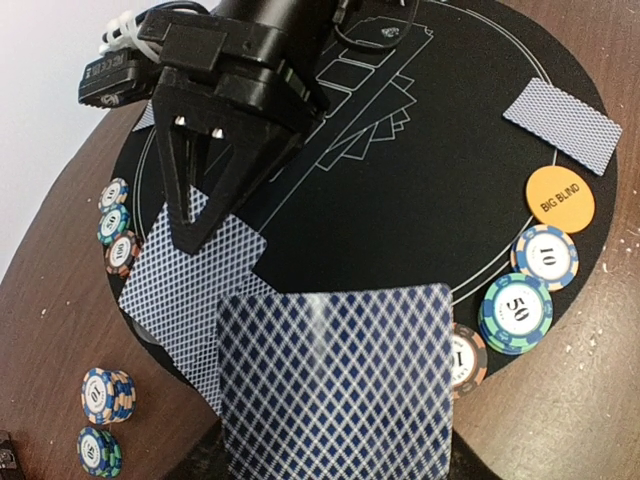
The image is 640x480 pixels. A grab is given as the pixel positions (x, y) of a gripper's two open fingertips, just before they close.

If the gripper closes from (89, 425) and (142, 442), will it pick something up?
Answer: No

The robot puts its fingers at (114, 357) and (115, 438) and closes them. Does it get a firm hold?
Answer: Yes

